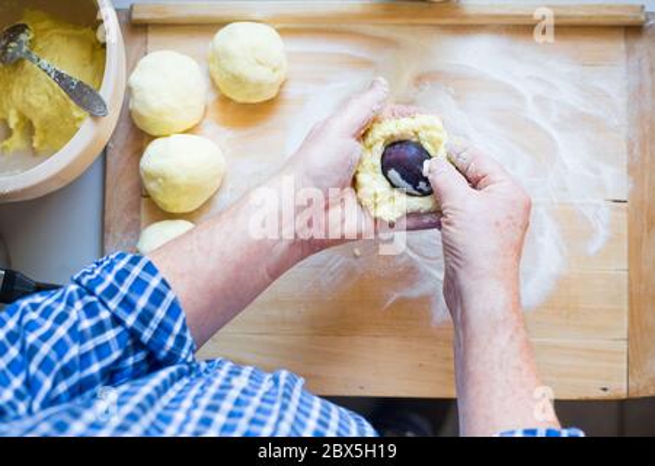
### Say the depth of the dark purple plum at (x=406, y=168). I need it in millimetres. Format: JSON
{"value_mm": 894}

### For a two-finger grasp, how wide is the dark purple plum at (x=406, y=168)? I need it in millimetres. Format: JSON
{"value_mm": 44}

### the ball of dough at (x=373, y=168) how wide
I need it in millimetres. Format: JSON
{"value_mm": 80}

